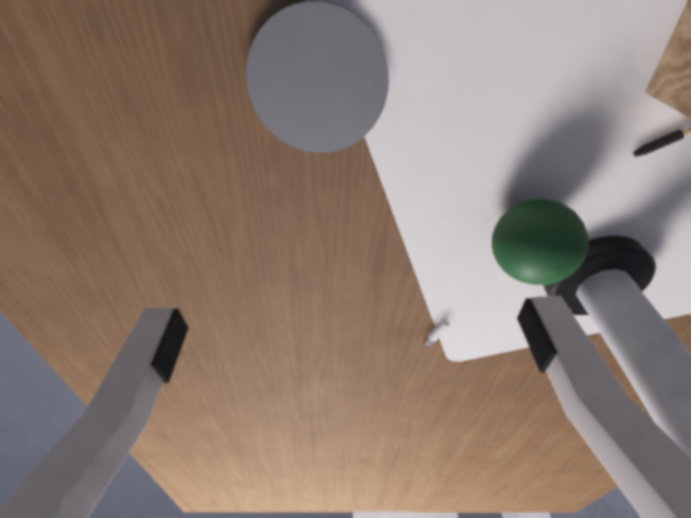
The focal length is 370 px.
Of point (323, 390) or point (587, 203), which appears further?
point (323, 390)

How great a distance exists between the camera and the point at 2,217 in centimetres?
31.0

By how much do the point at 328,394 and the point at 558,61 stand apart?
453mm

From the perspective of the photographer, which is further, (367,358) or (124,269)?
(367,358)

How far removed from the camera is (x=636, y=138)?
10.46 inches

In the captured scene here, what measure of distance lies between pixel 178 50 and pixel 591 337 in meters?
0.493

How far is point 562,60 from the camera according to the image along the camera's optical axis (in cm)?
23.1

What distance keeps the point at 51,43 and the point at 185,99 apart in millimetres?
78

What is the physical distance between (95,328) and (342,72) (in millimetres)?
384

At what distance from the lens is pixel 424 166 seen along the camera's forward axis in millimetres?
280

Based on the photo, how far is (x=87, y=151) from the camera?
0.271 meters

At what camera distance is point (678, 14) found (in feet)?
0.705

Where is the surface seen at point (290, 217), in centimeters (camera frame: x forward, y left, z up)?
(31.3, 4.6, 3.5)

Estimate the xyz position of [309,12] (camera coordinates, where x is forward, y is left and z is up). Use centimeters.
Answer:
(21.0, 2.0, 13.9)

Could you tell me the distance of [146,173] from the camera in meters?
0.284

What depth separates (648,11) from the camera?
0.214 meters

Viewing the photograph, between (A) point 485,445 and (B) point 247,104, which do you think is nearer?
(B) point 247,104
